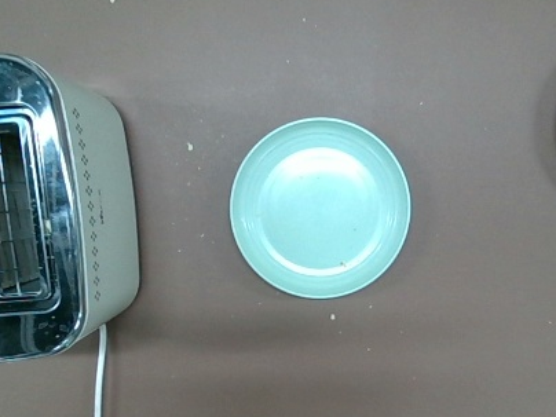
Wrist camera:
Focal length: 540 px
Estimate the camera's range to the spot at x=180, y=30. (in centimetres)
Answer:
60.8 cm
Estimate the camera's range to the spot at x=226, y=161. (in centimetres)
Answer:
61.1 cm
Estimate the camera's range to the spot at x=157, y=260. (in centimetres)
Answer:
61.7 cm
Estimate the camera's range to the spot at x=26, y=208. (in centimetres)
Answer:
47.3 cm
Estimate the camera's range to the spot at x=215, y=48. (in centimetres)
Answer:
60.8 cm
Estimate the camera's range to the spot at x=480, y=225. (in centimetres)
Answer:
60.5 cm
